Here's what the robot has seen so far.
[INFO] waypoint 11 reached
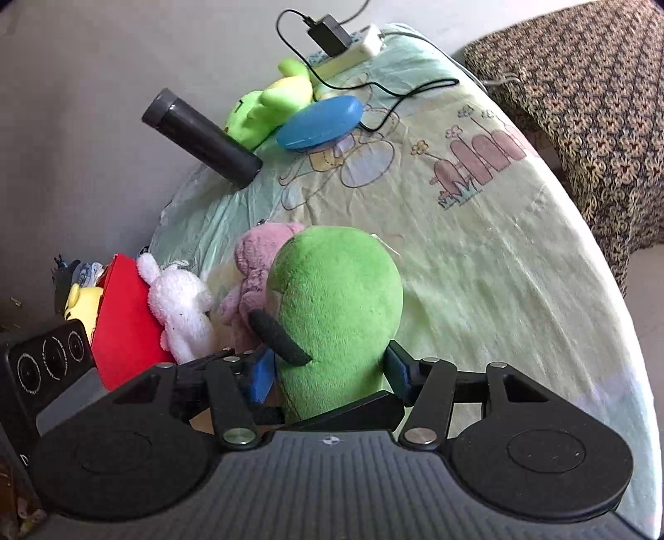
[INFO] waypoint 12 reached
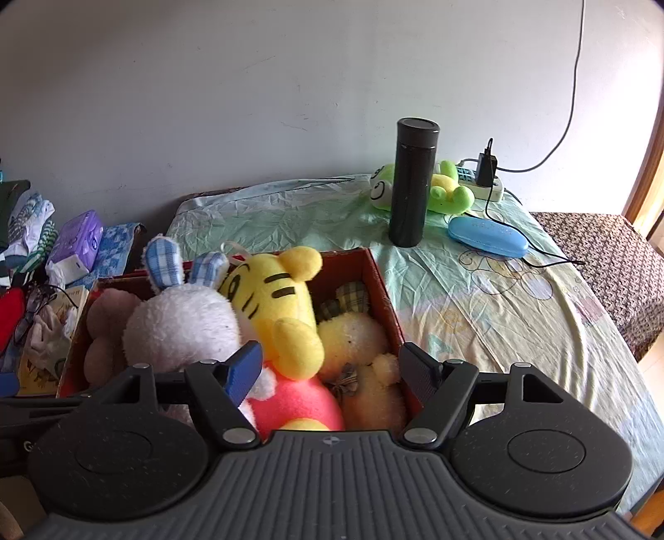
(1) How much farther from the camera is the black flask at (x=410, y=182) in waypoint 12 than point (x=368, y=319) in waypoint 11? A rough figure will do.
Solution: 304 millimeters.
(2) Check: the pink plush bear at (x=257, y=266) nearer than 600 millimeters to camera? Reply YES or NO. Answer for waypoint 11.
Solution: YES.
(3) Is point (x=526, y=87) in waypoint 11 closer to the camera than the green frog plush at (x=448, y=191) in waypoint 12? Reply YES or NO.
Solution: YES.
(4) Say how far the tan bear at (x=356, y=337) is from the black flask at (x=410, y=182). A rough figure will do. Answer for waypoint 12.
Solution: 277 millimeters.
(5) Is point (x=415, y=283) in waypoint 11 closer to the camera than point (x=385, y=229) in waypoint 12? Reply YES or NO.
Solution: YES.
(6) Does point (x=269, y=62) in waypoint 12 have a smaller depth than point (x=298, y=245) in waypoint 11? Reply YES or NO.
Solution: NO.
